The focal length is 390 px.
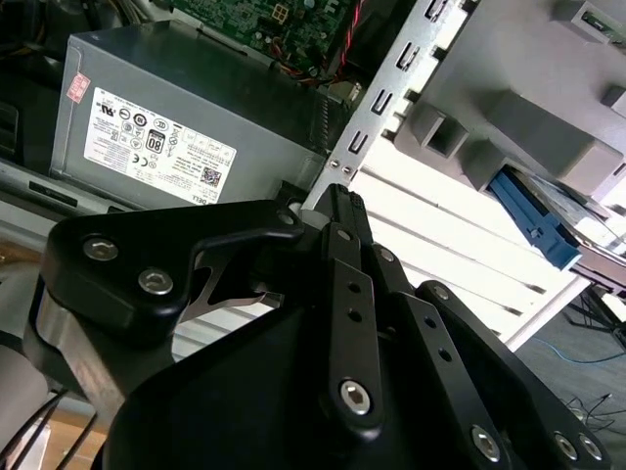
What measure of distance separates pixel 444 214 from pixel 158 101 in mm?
305

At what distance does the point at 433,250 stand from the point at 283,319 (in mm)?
373

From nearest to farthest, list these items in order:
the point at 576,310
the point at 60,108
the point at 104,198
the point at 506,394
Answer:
the point at 506,394 < the point at 60,108 < the point at 104,198 < the point at 576,310

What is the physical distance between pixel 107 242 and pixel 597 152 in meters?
0.25

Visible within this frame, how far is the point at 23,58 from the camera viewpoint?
1.049 ft

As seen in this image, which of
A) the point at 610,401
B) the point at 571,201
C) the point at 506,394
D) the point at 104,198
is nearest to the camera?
the point at 506,394

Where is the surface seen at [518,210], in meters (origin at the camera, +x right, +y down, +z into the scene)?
(0.157, -0.018, 0.292)

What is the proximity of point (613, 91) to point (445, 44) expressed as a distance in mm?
151

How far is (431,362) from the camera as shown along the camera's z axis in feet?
0.26

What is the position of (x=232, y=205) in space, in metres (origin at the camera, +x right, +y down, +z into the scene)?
(-0.022, -0.008, 0.109)

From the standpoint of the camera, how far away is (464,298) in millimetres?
465

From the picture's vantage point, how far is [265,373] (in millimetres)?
70

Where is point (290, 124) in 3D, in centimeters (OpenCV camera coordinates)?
(-1.2, -6.4, 22.9)

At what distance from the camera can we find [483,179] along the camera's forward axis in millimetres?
340

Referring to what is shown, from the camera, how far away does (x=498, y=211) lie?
1.316ft

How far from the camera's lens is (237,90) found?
9.24 inches

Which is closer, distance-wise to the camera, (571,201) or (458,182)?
(571,201)

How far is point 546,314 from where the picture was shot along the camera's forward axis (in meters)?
0.47

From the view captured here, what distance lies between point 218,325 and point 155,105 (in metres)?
0.35

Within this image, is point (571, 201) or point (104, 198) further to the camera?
point (571, 201)

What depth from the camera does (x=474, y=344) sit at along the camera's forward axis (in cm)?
10.2

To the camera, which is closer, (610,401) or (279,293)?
(279,293)

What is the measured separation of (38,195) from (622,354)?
2123 mm
